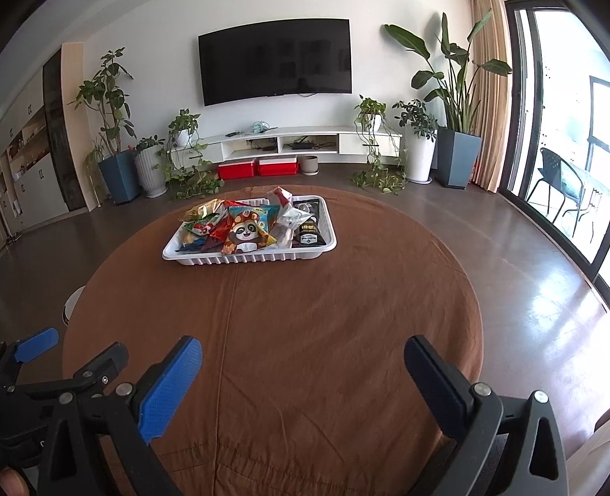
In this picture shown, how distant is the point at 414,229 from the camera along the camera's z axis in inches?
16.55

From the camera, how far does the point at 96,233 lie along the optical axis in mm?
1642

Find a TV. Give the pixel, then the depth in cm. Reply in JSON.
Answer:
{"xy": [275, 60], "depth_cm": 172.1}

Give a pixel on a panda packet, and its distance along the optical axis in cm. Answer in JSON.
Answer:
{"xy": [245, 231], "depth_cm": 35.4}

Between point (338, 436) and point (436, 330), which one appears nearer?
point (338, 436)

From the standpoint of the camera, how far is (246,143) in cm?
216.5

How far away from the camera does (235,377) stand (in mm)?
206

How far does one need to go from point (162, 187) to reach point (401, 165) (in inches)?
91.37

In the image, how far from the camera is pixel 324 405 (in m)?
0.181

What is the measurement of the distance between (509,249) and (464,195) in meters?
0.897

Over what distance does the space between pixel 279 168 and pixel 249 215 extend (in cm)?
193.6

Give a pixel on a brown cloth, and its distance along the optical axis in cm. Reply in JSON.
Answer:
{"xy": [301, 329], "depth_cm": 25.4}

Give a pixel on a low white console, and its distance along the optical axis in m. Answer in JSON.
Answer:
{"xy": [285, 142], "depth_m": 2.139}

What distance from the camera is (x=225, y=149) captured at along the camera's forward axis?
205.0cm

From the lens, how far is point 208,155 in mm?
2006

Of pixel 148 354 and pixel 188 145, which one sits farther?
pixel 188 145

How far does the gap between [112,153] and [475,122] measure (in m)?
3.821

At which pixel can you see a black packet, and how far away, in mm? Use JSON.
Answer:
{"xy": [310, 225], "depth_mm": 407}

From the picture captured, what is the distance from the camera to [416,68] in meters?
1.748

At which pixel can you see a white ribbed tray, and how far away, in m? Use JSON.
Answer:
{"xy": [261, 259], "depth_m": 0.350}

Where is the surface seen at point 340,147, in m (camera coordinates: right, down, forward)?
(0.297, -0.849, 1.943)

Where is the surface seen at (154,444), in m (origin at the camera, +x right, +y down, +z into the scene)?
(-0.135, 0.172, 0.135)
